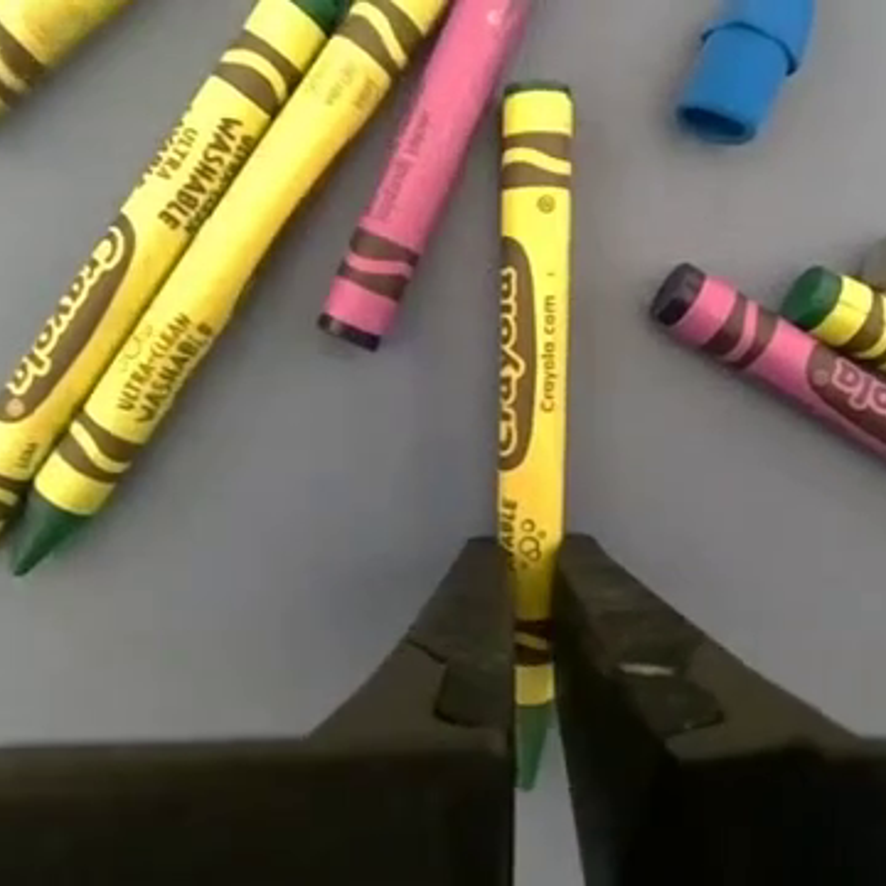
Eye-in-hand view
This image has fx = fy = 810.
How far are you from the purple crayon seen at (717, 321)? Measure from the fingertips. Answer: 40mm
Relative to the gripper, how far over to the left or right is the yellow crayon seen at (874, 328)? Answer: right by 41mm
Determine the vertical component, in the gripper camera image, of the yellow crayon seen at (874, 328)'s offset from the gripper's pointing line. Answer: up by 33mm
